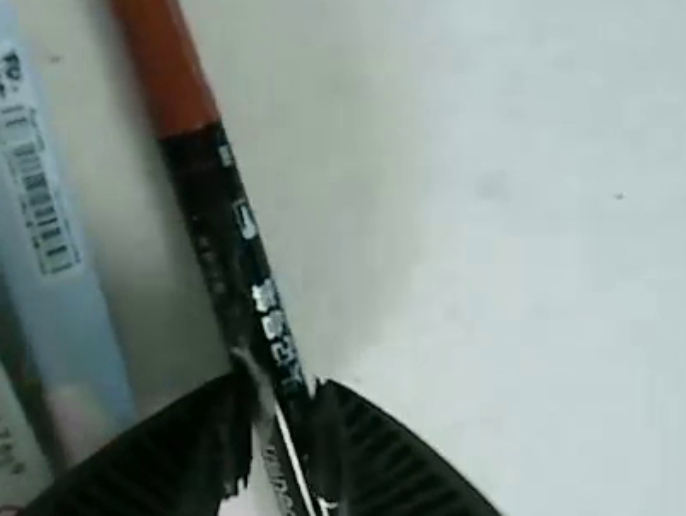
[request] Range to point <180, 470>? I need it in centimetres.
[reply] roughly 10 centimetres
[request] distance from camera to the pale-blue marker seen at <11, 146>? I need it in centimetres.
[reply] roughly 11 centimetres
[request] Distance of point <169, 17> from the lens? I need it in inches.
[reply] roughly 5 inches
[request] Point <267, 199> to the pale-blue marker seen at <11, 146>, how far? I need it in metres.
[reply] roughly 0.05 metres
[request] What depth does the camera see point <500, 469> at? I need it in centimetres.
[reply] roughly 17 centimetres
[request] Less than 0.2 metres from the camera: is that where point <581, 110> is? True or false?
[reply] true
